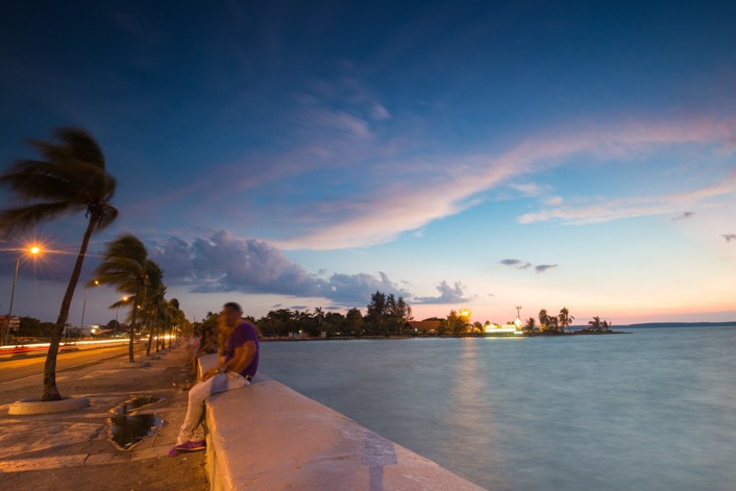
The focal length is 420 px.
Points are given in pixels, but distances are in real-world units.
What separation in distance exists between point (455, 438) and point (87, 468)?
13.2 m

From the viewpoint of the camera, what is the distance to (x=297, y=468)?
2469mm

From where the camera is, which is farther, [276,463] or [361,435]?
[361,435]

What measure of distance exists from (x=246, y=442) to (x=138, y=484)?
1.84 m

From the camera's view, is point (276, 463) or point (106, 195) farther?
point (106, 195)

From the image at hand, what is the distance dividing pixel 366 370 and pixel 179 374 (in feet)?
97.7

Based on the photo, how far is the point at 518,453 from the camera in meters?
13.0

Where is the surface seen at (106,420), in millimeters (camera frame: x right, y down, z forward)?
(-4636, 3124, 7519)

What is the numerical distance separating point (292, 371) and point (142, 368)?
25306mm

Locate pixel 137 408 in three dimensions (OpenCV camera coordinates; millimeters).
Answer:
(-4787, 3389, 8773)

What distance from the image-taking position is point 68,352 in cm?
3707

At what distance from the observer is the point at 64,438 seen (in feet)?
20.2

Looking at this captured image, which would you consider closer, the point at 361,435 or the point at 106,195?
the point at 361,435

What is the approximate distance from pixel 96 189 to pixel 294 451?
9.43m

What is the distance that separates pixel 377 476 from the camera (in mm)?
2335

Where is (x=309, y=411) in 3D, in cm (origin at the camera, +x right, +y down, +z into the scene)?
(-61, 172, 434)

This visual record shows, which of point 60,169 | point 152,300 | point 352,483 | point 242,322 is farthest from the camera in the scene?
point 152,300

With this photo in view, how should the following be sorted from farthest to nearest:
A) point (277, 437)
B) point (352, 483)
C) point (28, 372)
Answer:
point (28, 372) > point (277, 437) > point (352, 483)

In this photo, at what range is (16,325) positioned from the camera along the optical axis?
4503cm

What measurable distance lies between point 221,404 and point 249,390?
83 cm

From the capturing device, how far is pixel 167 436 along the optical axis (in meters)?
6.11

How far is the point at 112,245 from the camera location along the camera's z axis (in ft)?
61.5

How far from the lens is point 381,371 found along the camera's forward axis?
141 feet
